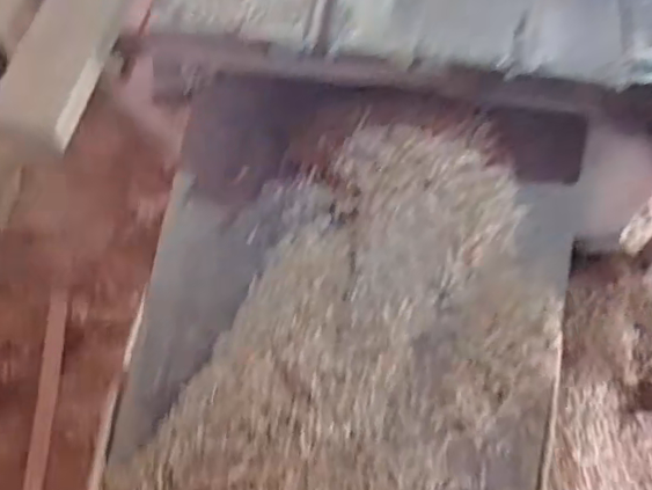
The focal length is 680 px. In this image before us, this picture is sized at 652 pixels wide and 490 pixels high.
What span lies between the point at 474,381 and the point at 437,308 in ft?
0.384

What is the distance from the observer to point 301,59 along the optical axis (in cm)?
103.0

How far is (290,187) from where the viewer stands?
1.113 metres

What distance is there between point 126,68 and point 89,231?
435 mm

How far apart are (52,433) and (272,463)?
2.564ft

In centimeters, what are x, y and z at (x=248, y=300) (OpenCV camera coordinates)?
(-12.4, 8.8, 105.7)

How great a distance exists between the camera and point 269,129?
1133mm

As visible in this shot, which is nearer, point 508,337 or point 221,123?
point 508,337

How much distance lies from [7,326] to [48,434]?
30.8 cm

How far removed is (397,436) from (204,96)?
620 mm

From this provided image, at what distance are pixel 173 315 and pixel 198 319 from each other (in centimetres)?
4.3

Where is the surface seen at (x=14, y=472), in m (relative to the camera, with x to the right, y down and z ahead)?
(-0.702, 0.512, 1.431)

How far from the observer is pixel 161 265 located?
3.549 ft

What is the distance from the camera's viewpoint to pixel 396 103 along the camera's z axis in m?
1.069

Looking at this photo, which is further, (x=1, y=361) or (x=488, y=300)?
(x=1, y=361)

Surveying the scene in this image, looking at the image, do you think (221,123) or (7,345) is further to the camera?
(7,345)

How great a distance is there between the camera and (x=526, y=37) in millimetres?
1071

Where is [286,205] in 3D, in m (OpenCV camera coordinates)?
(-0.067, -0.063, 1.103)

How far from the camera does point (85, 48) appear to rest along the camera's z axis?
3.916ft

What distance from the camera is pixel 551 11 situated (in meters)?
1.095

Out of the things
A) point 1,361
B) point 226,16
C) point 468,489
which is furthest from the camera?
point 1,361

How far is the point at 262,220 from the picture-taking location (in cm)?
109.5

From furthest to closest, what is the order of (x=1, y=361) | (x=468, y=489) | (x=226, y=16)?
(x=1, y=361) → (x=226, y=16) → (x=468, y=489)
